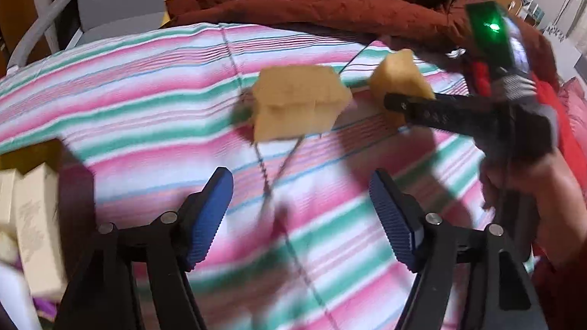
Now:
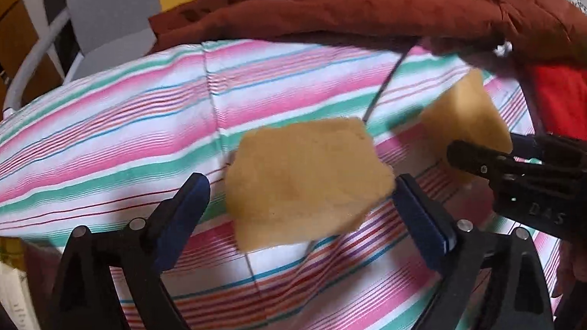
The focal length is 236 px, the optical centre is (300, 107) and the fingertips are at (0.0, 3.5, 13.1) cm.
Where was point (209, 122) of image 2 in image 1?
[229, 70]
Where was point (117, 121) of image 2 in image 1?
[153, 66]
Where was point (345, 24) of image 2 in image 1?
[325, 19]
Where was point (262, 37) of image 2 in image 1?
[263, 24]
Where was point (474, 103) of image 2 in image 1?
[404, 71]
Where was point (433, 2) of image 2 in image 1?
[392, 9]
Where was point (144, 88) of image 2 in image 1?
[176, 46]
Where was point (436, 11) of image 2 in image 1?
[393, 15]
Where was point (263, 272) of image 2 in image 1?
[267, 156]
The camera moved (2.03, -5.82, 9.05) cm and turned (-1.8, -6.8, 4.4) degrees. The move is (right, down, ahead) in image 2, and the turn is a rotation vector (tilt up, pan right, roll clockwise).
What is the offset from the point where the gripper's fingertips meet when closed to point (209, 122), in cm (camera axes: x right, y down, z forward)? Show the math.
Same point in image 1: (229, 70)
Lens distortion: small
With the camera's turn undone = (229, 70) rotated by (1.8, 6.8, -4.4) degrees = (256, 68)
Shift in y = 68 − 122 = -54 px
Pixels from centre = 68 − 107 = -39 px
Depth = (focal length × move down − pixels from centre × move ahead) / shift = (236 × (-5.82) − (-39) × 9.05) / (-54) = (-1373.52 − (-352.95)) / (-54) = -1020.57 / (-54) = 18.9 cm
Right of the camera ≈ -7.8 cm
Down from the camera ≈ 1.3 cm
Offset = (right, down, depth) − fingertips = (-7.8, 1.3, 18.9) − (0.0, 3.5, 13.1) = (-7.8, -2.2, 5.8) cm
Between the fingers? no
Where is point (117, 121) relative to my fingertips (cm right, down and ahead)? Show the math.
Same point in image 1: (153, 66)
Lens distortion: too large to triangulate
Depth ≈ 17.4 cm
Right of the camera ≈ -17.4 cm
Down from the camera ≈ 1.4 cm
Offset = (right, down, depth) − fingertips = (-17.4, 1.4, 17.4) − (0.0, 3.5, 13.1) = (-17.4, -2.1, 4.3) cm
Between the fingers? no
